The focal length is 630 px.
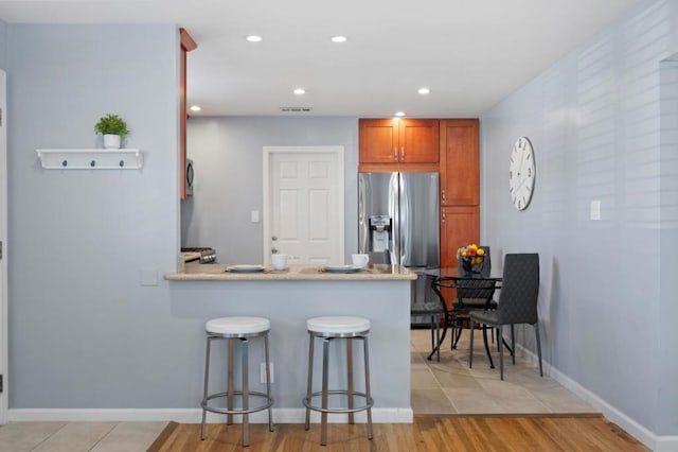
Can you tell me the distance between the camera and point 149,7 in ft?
11.3

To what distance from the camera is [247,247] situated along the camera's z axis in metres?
6.85

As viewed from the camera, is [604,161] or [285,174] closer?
[604,161]

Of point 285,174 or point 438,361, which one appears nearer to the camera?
point 438,361

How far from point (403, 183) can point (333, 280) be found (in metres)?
3.36

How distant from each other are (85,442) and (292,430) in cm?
111

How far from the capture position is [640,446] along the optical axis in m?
3.32

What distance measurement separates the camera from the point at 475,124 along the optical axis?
23.0 ft

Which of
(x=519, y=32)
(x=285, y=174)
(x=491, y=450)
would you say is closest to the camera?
(x=491, y=450)

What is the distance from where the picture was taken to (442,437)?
3.44 m

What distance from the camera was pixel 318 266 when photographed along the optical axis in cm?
414

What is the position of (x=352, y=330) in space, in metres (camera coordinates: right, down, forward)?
(0.07, 0.55, 3.32)

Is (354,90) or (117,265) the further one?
(354,90)

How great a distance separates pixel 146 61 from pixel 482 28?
2022 mm

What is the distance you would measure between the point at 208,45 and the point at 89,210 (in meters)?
1.34

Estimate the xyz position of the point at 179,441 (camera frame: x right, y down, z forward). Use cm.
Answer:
(-85, 115, 337)

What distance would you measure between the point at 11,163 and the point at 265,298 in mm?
1702

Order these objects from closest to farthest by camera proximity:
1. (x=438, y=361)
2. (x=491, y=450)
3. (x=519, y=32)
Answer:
(x=491, y=450) → (x=519, y=32) → (x=438, y=361)

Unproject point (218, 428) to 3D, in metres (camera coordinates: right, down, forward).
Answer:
(-0.69, 1.15, 3.60)

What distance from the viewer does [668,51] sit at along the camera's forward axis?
10.3 ft

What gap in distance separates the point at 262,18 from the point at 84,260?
5.79 ft

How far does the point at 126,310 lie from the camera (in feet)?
12.2

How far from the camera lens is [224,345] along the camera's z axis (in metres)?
3.70
